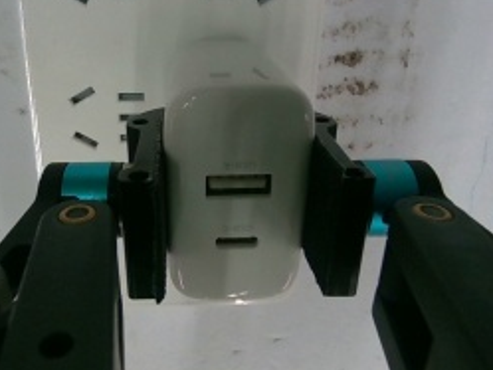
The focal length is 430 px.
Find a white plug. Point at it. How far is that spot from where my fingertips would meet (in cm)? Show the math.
Where the fingertips would meet: at (219, 171), depth ≈ 11.2 cm
White plug: at (240, 117), depth ≈ 8.7 cm
Forward = object depth − fingertip depth = 8.7 − 11.2 = -2.5 cm
Right of the fingertips ≈ 0.2 cm
Down from the fingertips ≈ -1.2 cm
Distance = √(forward² + right² + down²) = √((-2.5)² + 0.2² + (-1.2)²) = 2.8 cm
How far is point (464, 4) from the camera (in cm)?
15.2
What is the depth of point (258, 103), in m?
0.086
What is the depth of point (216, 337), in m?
0.196
